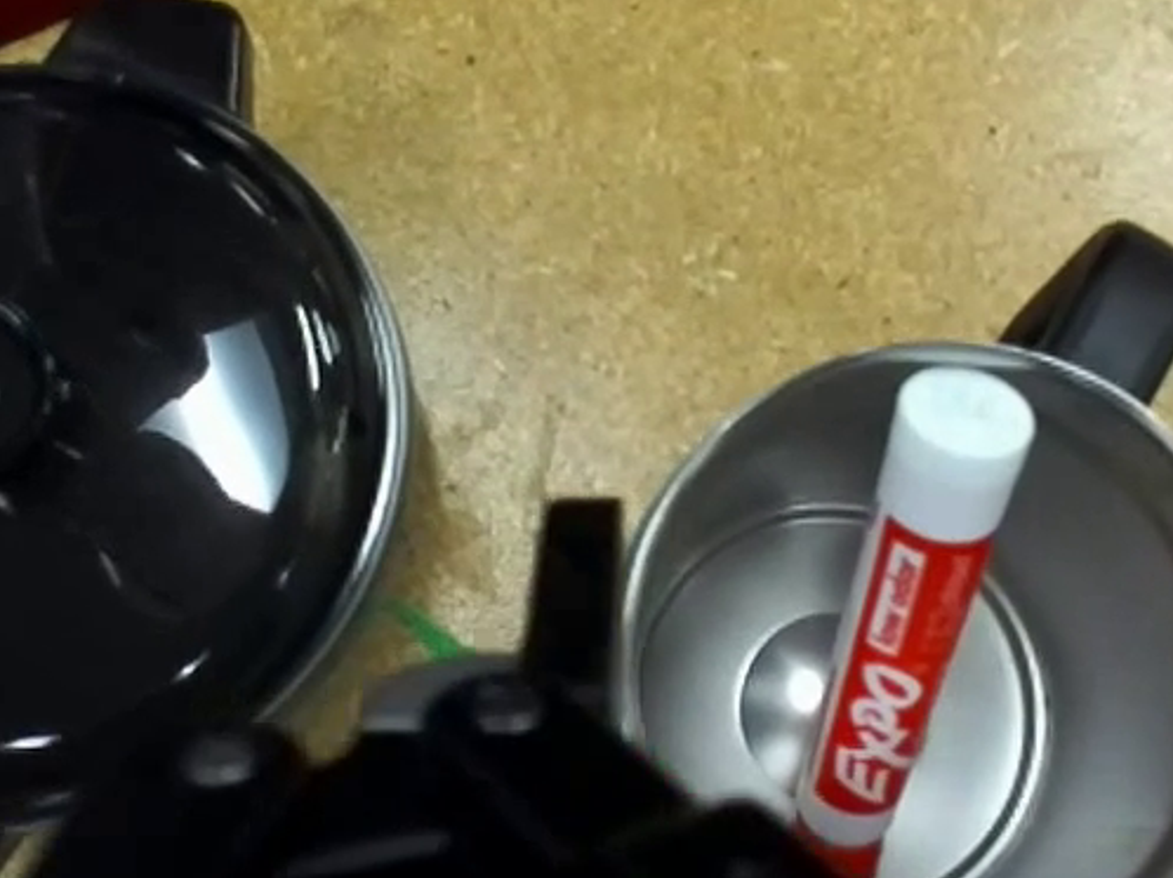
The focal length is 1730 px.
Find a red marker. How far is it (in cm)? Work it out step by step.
Position in the image: (957, 415)
Endpoints: (848, 604), (956, 643)
Apparent size = sqrt((956 - 848)^2 + (643 - 604)^2) = 115 px
Physical size: about 1.6 cm
Depth = focal length * physical size / apparent size = 1730 * 1.6 / 115 = 24.1 cm
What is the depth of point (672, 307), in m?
0.349
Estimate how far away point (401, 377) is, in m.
0.280
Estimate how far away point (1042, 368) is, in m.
0.232
